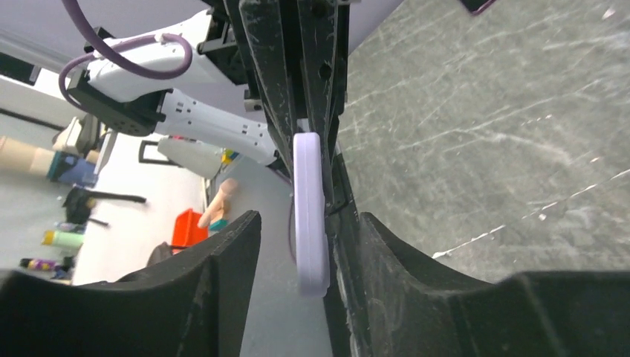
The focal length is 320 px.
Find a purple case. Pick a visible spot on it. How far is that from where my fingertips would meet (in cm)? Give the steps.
Where the fingertips would meet: pixel (308, 217), depth ≈ 14.9 cm
Purple case: pixel (311, 242), depth ≈ 13.5 cm
Forward = object depth - fingertip depth = 13.5 - 14.9 = -1.4 cm
Right of the fingertips ≈ 0.2 cm
Down from the fingertips ≈ 0.9 cm
Distance = sqrt(forward^2 + right^2 + down^2) = sqrt((-1.4)^2 + 0.2^2 + 0.9^2) = 1.7 cm
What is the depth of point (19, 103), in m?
2.688
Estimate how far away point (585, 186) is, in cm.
35.3
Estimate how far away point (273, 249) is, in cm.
75.0
